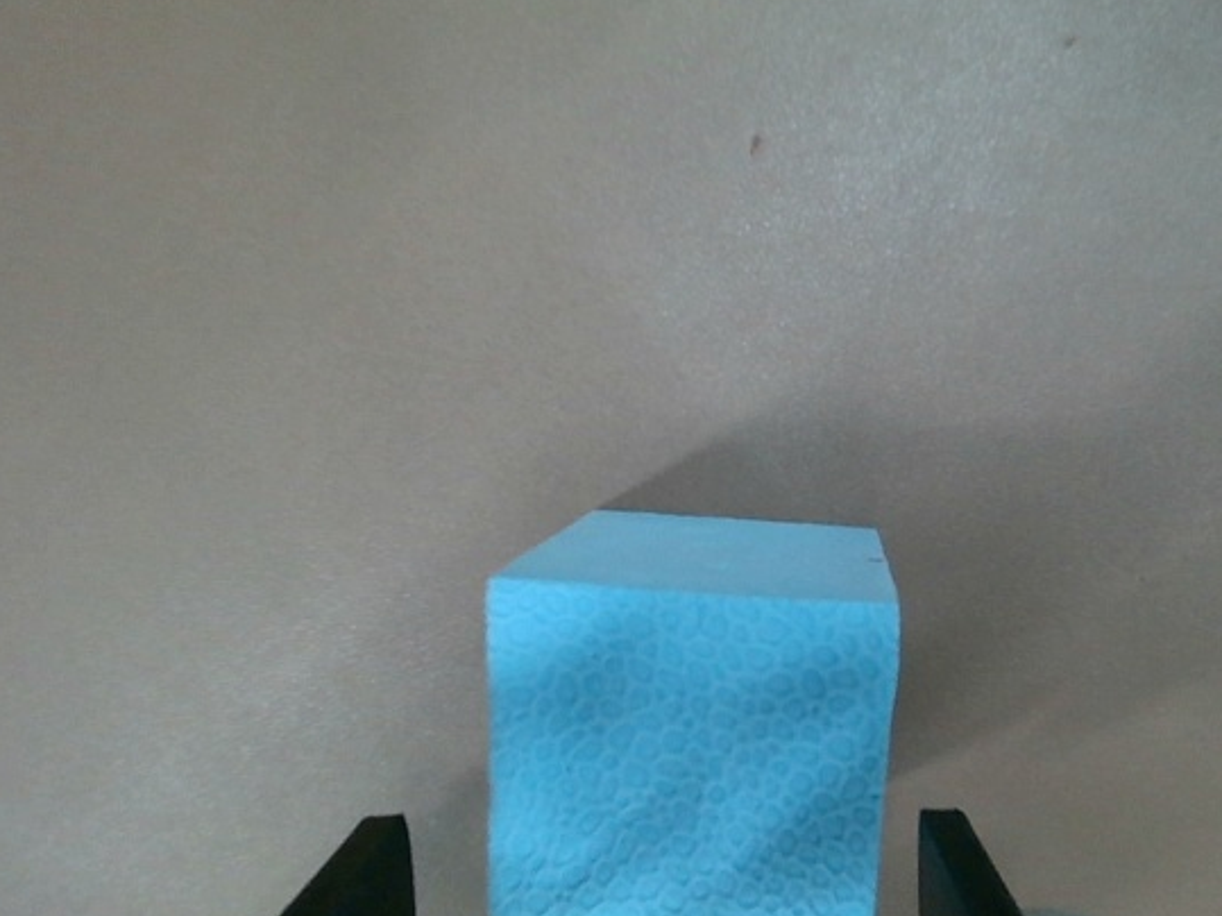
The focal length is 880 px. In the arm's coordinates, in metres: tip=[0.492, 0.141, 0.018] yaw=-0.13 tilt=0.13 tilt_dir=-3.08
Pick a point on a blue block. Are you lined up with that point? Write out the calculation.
Blue block: at (690, 672)
Going straight down, the gripper lands at: (666, 830)
Error right in the picture ≈ 0.010 m
Error up in the picture ≈ 0.044 m
Picture right, in the arm's axes = (cos(yaw), sin(yaw)) = (cos(-0.13), sin(-0.13)) = (0.992, -0.130)
Picture up, in the arm's axes = (-sin(yaw), cos(yaw)) = (0.130, 0.992)
Move = error right · picture right + error up · picture up = 0.010 · (0.992, -0.130) + 0.044 · (0.130, 0.992) = (0.016, 0.042) m
Target = tip + move = (0.492, 0.141) + (0.016, 0.042) = (0.508, 0.183) m
Distance to move = √(0.016² + 0.042²) = 0.045 m
Lined up (within 0.02 m)? 0.045 ≥ 0.02, so no
